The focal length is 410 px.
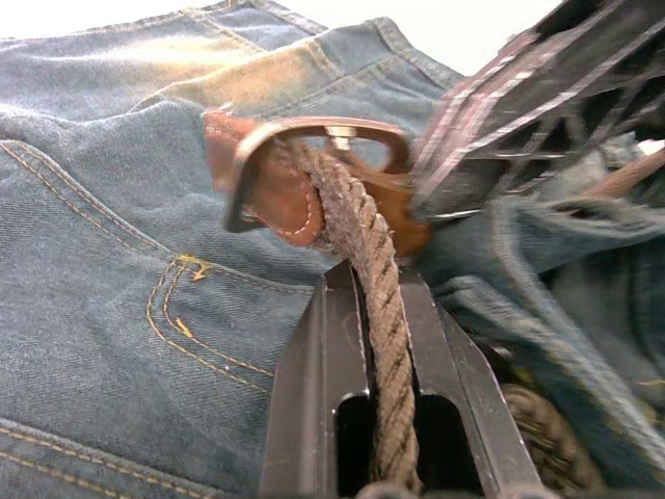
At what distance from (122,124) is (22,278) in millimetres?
92

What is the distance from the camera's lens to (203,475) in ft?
0.371

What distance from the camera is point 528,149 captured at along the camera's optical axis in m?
0.086

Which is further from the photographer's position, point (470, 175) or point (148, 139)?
point (148, 139)

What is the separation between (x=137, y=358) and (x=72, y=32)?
325mm

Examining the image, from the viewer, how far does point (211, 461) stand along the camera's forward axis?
11.5 centimetres

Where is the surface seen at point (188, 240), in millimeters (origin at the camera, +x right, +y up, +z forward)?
(-60, 4, 170)

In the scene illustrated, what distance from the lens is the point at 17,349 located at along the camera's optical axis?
134 millimetres

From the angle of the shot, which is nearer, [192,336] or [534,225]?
[534,225]

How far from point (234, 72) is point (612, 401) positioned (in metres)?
0.268

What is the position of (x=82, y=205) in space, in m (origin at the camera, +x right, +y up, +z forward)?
(-0.107, 0.020, 0.175)

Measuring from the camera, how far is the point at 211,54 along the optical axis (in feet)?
1.023

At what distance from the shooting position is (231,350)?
0.448ft

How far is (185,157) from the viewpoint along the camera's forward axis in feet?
0.677

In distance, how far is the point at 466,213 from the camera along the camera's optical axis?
0.299ft

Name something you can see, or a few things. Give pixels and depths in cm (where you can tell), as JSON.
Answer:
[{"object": "braided belt", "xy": [364, 270], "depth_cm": 7.5}, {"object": "buckle", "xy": [311, 140]}]

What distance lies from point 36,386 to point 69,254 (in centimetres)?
5.4

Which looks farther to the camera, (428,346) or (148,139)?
(148,139)
